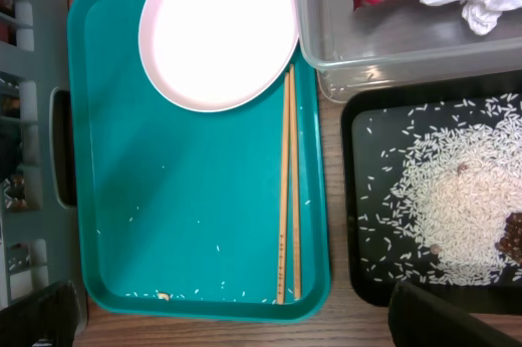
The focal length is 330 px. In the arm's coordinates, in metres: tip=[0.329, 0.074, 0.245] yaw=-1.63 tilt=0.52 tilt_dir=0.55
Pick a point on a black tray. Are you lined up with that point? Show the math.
Black tray: at (508, 297)
Going straight down, the gripper lands at: (308, 212)
Error right in the picture ≈ 0.167 m
Error up in the picture ≈ -0.064 m
Picture right, in the arm's axes = (cos(yaw), sin(yaw)) = (cos(-1.63), sin(-1.63)) = (-0.059, -0.998)
Picture up, in the arm's axes = (-sin(yaw), cos(yaw)) = (0.998, -0.059)
Move = error right * picture right + error up * picture up = 0.167 * (-0.059, -0.998) + (-0.064) * (0.998, -0.059) = (-0.074, -0.163) m
New position = tip + move = (0.329, 0.074) + (-0.074, -0.163) = (0.255, -0.089) m
Length of the move = sqrt((-0.074)^2 + (-0.163)^2) = 0.179 m
Lined up (within 0.02 m)? 0.179 >= 0.02, so no
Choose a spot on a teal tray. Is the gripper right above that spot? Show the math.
Teal tray: at (178, 165)
Going straight down, the gripper lands at: (308, 212)
Error right in the picture ≈ -0.149 m
Error up in the picture ≈ 0.046 m
Picture right, in the arm's axes = (cos(yaw), sin(yaw)) = (cos(-1.63), sin(-1.63)) = (-0.059, -0.998)
Picture up, in the arm's axes = (-sin(yaw), cos(yaw)) = (0.998, -0.059)
Move = error right * picture right + error up * picture up = -0.149 * (-0.059, -0.998) + 0.046 * (0.998, -0.059) = (0.055, 0.146) m
New position = tip + move = (0.329, 0.074) + (0.055, 0.146) = (0.384, 0.220) m
Length of the move = sqrt(0.055^2 + 0.146^2) = 0.156 m
Lined up (within 0.02 m)? 0.156 >= 0.02, so no
